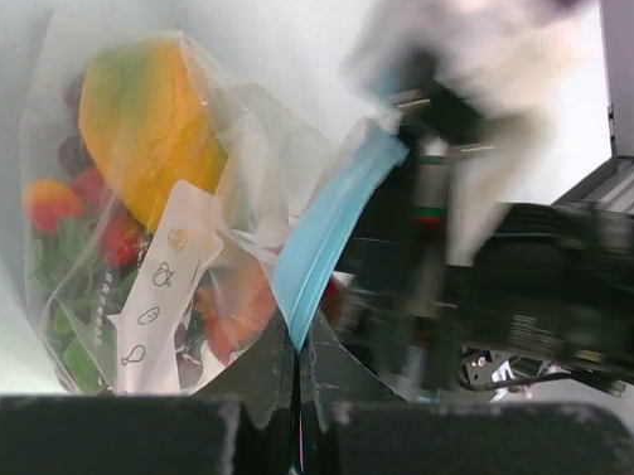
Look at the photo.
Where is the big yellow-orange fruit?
It is inside the clear plastic bag.
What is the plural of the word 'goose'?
The plural of 'goose' is 'geese'.
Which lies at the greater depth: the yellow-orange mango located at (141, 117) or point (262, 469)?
The yellow-orange mango located at (141, 117)
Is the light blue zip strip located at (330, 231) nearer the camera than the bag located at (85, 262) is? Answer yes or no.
Yes
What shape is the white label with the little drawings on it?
It is a long, narrow strip.
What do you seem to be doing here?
I seem to be handling a clear zip bag by its top edge, perhaps to open or close it.
